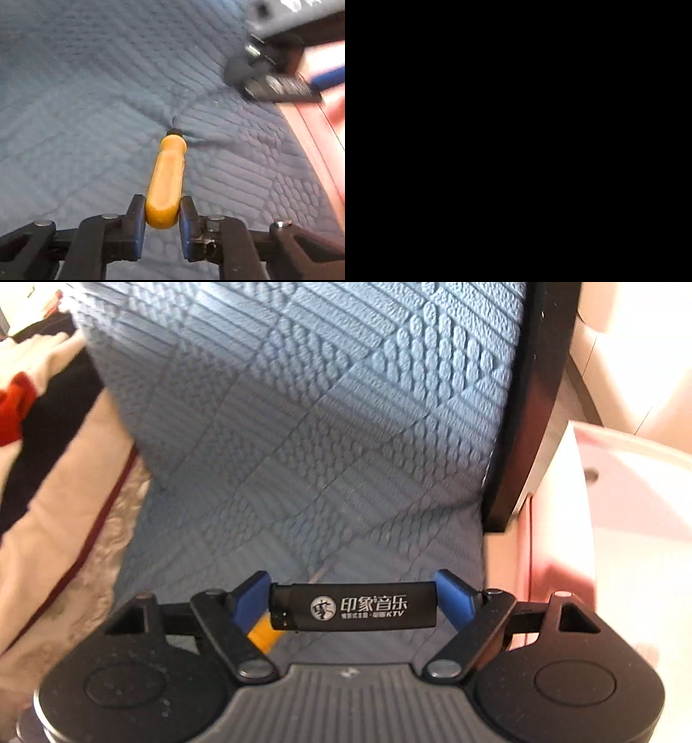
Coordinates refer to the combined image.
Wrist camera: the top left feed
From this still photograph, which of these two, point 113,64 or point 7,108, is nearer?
point 7,108

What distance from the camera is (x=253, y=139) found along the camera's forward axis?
304mm

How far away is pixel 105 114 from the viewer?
0.929ft

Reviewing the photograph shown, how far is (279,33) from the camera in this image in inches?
5.01

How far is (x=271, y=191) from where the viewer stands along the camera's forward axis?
265 mm

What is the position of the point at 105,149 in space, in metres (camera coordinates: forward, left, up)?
(0.255, 0.057, -0.008)

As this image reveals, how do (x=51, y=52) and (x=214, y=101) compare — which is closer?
(x=51, y=52)

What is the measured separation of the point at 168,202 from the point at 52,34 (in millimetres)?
232

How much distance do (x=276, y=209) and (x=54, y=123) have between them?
0.697 ft

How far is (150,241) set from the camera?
0.207 m

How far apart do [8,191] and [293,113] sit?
332 mm

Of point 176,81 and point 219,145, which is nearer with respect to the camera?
point 219,145

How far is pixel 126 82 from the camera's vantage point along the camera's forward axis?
0.319 m

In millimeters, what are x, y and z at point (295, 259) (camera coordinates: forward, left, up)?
(75, -34, -33)

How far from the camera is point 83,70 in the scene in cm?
31.0

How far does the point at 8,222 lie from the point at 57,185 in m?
0.049

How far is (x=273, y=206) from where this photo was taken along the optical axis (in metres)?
0.253

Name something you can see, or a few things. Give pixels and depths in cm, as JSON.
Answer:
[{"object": "yellow-handled screwdriver", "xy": [166, 182], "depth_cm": 14.8}]
